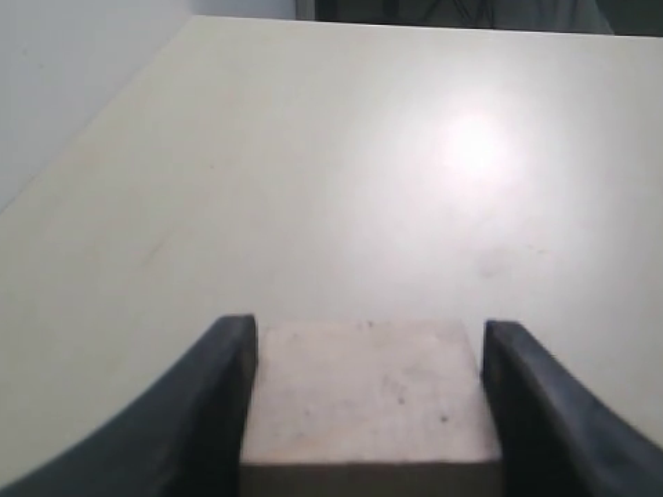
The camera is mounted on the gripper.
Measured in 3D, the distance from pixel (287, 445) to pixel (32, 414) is 14 inches.
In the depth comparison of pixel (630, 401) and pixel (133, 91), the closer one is pixel (630, 401).
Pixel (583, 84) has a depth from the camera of 28 inches.
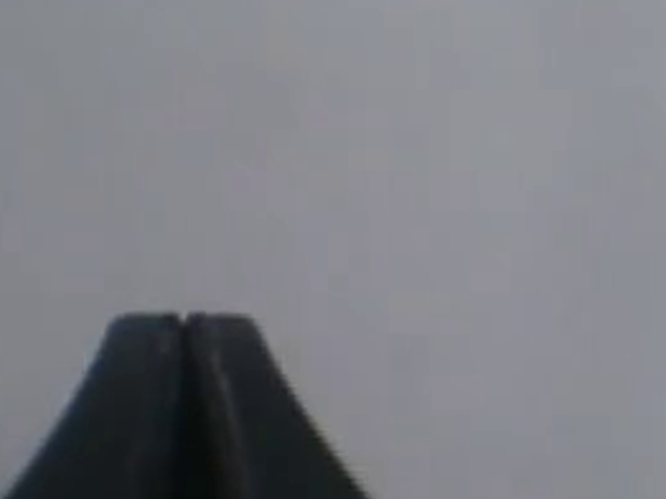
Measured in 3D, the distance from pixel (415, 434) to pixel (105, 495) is 18 inches.
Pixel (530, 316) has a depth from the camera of 21 inches.
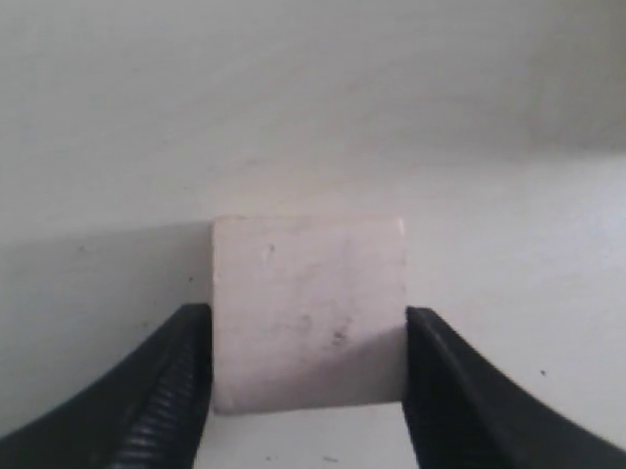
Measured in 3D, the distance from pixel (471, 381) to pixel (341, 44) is 4 inches.
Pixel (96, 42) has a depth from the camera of 5 inches.
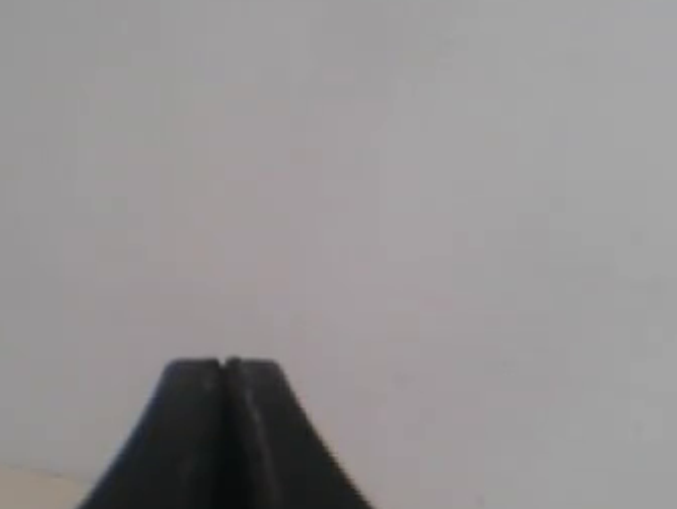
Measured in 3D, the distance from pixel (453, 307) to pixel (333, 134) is 6 inches.
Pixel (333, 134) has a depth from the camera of 25 inches.
